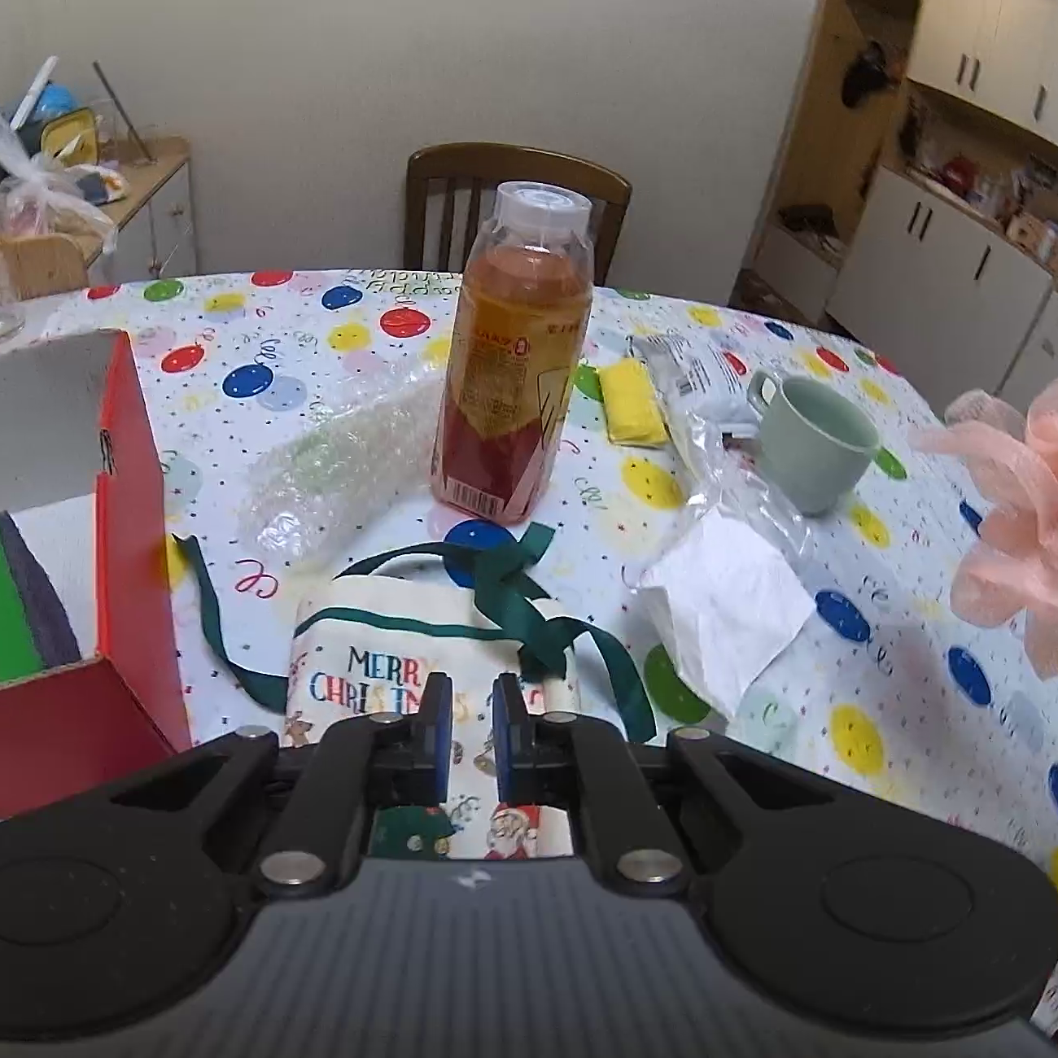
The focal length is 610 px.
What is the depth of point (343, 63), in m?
0.866
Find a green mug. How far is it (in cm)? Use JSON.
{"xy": [813, 439], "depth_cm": 36.2}
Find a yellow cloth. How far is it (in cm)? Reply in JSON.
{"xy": [628, 403], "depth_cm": 44.4}
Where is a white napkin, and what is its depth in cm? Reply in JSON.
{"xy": [720, 609], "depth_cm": 30.4}
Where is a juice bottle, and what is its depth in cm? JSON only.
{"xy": [518, 366], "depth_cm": 28.7}
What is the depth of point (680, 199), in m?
1.190
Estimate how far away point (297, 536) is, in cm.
32.6
